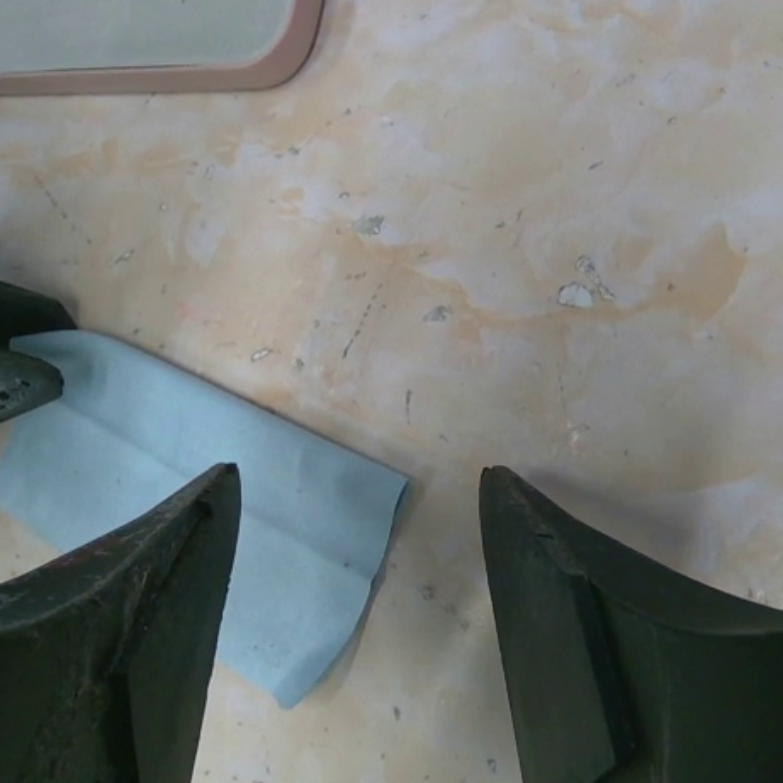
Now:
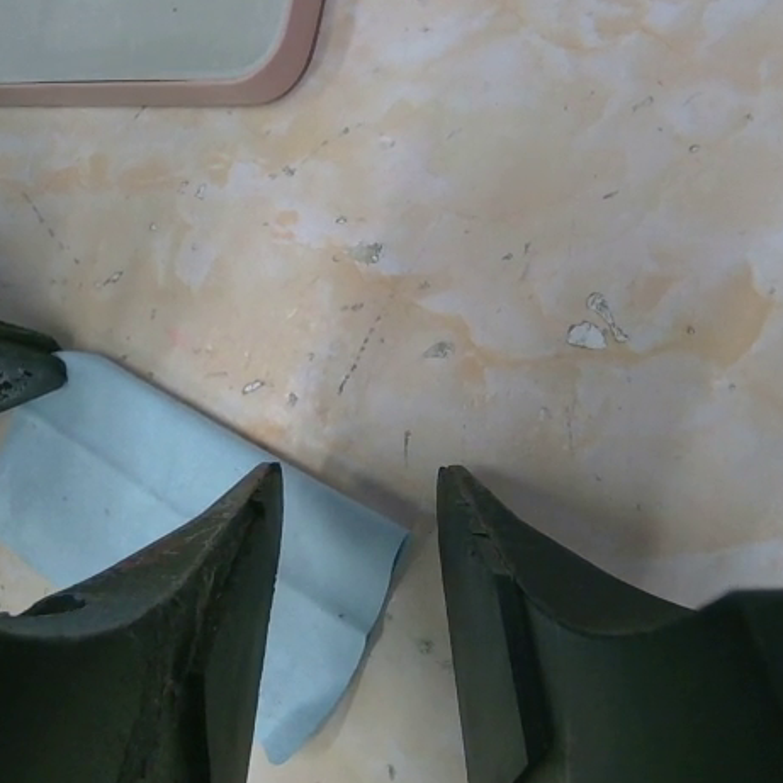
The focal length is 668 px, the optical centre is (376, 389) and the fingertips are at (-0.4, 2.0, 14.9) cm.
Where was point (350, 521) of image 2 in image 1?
[353, 474]
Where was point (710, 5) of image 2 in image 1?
out of view
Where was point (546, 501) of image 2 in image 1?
[540, 450]
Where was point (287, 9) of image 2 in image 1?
out of view
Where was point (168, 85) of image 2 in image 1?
[177, 70]
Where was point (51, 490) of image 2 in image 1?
[63, 464]
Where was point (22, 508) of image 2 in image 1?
[35, 483]
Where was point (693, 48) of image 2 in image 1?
[671, 28]
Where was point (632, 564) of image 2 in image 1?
[621, 506]
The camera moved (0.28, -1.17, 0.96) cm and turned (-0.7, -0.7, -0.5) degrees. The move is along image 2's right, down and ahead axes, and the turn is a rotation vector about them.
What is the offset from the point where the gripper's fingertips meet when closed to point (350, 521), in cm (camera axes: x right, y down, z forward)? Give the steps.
Same point in image 1: (353, 474)
Lens distortion: small
Corrected for the turn = (353, 474) rotated by (0.7, 0.7, 0.5) degrees = (360, 466)
Disparity in y = 466 - 521 = -55 px
Pixels from centre = 466 - 389 = 77 px
Depth = (focal length · move down - pixels from centre · move ahead) / disparity = (668 · (-1.17) - 77 · 0.96) / (-55) = (-781.56 - 73.92) / (-55) = -855.48 / (-55) = 15.6 cm
Right of the camera = (x - centre x) · depth / focal length = (350 - 376) · 15.6 / 668 = -0.6 cm
Down from the camera = (y - centre y) · depth / focal length = (521 - 389) · 15.6 / 668 = 3.1 cm
Offset = (right, down, depth) - fingertips = (-0.6, 3.1, 15.6) - (-0.4, 2.0, 14.9) = (-0.2, 1.1, 0.7) cm
Would closing now pinch that exact spot? maybe
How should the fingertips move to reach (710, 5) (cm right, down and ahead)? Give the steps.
Same point in image 1: out of view, so can't triangulate
Depth ≈ 13.7 cm
Right of the camera ≈ 7.0 cm
Down from the camera ≈ -8.0 cm
Offset = (right, down, depth) - fingertips = (7.0, -8.0, 13.7) - (-0.4, 2.0, 14.9) = (7.4, -10.0, -1.2) cm
Would closing now pinch that exact spot? no
